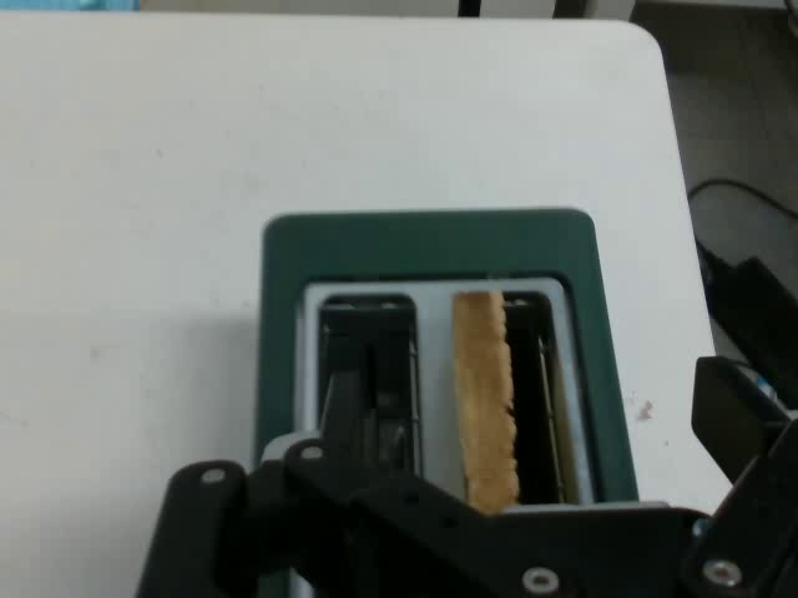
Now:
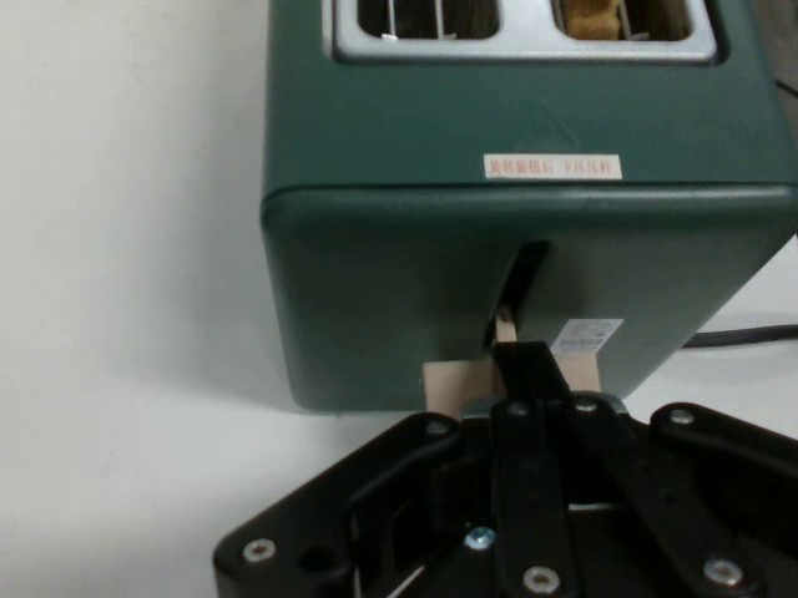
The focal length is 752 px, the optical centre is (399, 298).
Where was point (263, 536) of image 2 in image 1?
on the gripper
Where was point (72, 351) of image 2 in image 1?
out of view
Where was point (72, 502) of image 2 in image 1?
out of view
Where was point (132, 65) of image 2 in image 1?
[147, 422]
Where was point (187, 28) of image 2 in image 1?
[198, 377]
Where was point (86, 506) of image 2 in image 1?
out of view
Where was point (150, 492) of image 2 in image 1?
out of view
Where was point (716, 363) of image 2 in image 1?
out of view
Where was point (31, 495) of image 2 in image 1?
out of view
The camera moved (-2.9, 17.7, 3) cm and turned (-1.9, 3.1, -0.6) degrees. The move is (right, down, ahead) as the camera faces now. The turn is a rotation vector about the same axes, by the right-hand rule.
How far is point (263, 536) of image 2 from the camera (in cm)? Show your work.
Same point in image 1: it moves with the camera, so can't triangulate
Depth by eye ≈ 11.3 cm
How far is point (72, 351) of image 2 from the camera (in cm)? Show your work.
Same point in image 1: out of view, so can't triangulate
Depth by eye ≈ 32.7 cm
